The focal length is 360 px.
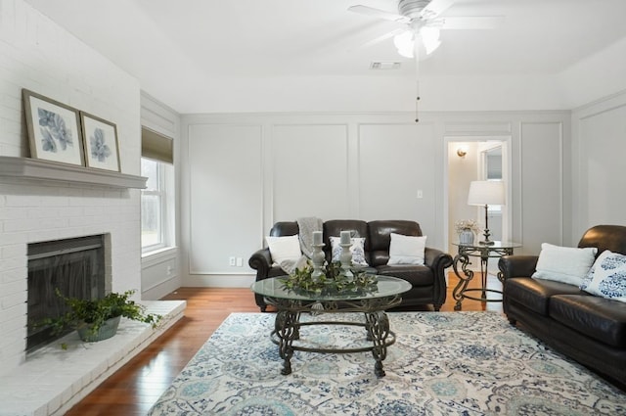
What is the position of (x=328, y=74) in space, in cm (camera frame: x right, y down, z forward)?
(18, -162, 434)

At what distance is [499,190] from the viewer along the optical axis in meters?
3.96

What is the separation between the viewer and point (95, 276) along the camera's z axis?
3051mm

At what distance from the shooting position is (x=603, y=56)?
369 cm

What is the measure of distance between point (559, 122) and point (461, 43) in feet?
7.72

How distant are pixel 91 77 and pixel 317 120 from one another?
2705 mm

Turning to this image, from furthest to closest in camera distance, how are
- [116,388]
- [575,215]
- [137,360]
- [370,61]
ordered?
[575,215], [370,61], [137,360], [116,388]

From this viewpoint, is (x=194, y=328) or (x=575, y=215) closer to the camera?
(x=194, y=328)

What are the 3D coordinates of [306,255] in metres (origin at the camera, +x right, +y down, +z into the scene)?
(-0.07, 0.56, 4.16)

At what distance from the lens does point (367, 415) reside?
192 cm

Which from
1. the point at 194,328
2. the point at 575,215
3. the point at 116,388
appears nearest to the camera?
the point at 116,388

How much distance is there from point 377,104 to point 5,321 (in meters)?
4.24

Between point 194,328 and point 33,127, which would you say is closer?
point 33,127

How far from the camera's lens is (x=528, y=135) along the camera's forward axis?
4836 millimetres

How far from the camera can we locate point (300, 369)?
245 cm

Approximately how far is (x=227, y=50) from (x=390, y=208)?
9.20 feet

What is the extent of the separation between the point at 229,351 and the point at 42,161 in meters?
1.80

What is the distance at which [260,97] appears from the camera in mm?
4664

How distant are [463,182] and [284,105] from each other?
3150mm

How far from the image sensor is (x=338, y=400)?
2055mm

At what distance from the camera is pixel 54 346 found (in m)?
2.49

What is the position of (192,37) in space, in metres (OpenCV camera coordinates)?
(-1.13, -1.60, 3.35)
